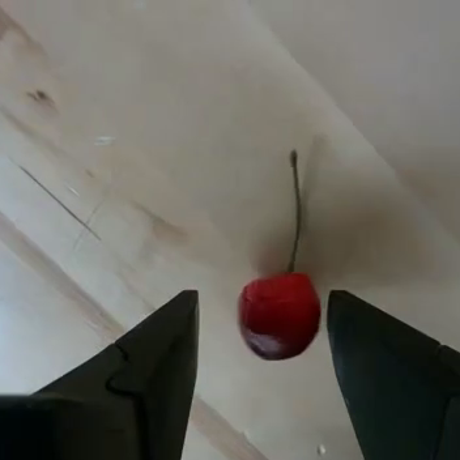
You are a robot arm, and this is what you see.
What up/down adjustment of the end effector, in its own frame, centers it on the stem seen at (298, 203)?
2.5 cm up
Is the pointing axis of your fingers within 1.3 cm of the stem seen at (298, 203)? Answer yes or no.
no
